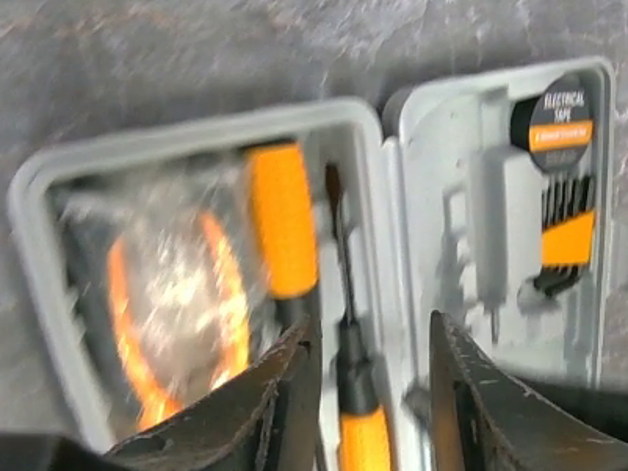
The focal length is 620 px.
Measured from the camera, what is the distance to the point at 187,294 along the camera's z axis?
0.206m

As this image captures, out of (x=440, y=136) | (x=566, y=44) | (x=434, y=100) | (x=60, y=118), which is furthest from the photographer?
(x=566, y=44)

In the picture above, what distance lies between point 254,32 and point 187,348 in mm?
111

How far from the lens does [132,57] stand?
20.4cm

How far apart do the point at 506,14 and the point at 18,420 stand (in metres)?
0.248

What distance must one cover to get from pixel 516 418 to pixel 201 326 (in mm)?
144

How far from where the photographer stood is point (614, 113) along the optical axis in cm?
28.5

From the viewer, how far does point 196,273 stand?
0.675 ft

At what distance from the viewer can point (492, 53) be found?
266 millimetres

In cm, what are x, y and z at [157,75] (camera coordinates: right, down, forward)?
(-5.1, -5.2, 20.8)

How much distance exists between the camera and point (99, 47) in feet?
0.654

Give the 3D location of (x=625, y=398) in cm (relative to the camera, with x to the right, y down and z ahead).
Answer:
(10.0, 5.2, 18.6)

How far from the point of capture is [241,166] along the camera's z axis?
0.678 ft

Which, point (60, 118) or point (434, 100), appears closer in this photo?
point (60, 118)

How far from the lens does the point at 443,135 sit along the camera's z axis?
0.847ft

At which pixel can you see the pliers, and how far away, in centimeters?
(169, 305), 20.4 centimeters

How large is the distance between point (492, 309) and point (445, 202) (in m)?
0.060

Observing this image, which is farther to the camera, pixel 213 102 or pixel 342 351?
pixel 342 351
